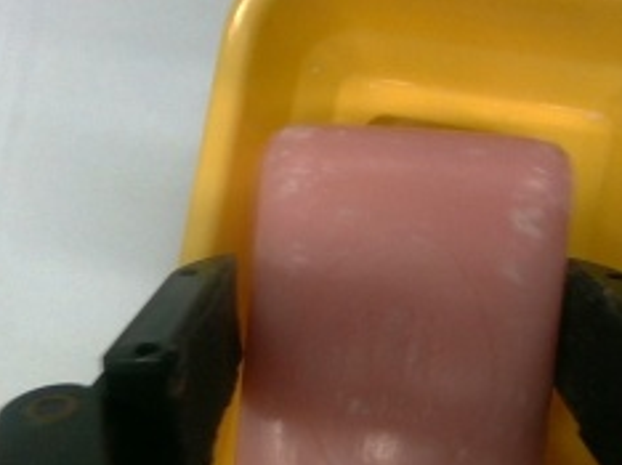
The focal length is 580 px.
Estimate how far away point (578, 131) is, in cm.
11.7
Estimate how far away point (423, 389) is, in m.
0.077
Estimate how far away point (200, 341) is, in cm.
7.2
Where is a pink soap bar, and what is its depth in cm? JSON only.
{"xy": [413, 216], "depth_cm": 7.6}
